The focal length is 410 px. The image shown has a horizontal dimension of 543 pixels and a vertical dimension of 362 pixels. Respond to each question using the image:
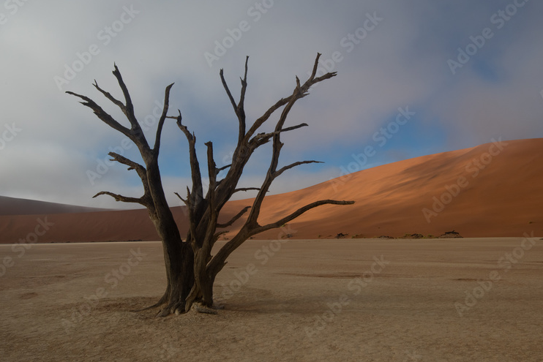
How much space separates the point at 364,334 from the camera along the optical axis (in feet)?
18.1

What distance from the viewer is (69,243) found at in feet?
166

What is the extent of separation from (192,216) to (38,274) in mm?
9703

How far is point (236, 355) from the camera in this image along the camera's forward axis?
4.79 meters

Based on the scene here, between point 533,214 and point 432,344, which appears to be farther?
point 533,214

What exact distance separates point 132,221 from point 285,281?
64854mm

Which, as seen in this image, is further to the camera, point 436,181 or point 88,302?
point 436,181

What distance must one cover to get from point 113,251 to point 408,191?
1568 inches

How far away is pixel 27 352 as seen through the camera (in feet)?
16.7

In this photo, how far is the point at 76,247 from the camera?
36134mm

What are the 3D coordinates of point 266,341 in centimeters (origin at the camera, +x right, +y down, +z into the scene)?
(-6, 205, 532)

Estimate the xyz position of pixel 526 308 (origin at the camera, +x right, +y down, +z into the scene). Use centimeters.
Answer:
(436, 218, 688)

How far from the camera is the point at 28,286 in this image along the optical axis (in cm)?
1104

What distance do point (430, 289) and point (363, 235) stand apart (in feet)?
105

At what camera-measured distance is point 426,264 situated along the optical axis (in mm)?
15150

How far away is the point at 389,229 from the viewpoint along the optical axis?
133ft

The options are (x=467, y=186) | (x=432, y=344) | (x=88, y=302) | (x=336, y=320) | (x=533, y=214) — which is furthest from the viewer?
(x=467, y=186)

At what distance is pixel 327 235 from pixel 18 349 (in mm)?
39358

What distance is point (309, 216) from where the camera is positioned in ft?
204

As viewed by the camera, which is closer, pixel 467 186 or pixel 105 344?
pixel 105 344

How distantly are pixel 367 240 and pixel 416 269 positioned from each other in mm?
22405

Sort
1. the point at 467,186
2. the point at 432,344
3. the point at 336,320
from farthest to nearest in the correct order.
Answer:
the point at 467,186
the point at 336,320
the point at 432,344

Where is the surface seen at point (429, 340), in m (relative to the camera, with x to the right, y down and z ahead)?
(1.98, 1.99, 5.10)
